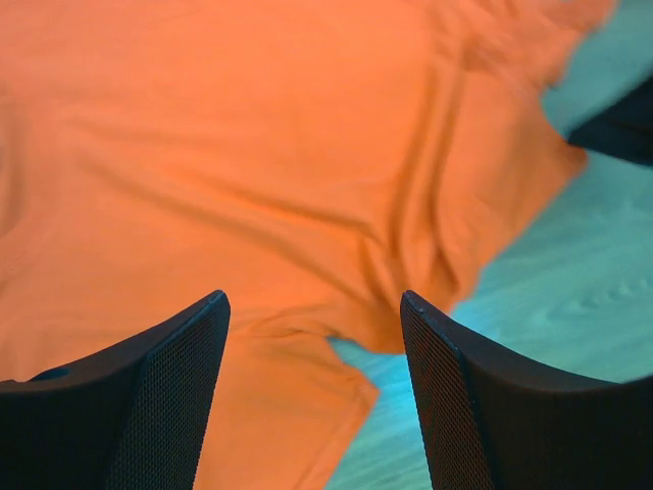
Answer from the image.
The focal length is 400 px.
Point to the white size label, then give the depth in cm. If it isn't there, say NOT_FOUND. NOT_FOUND
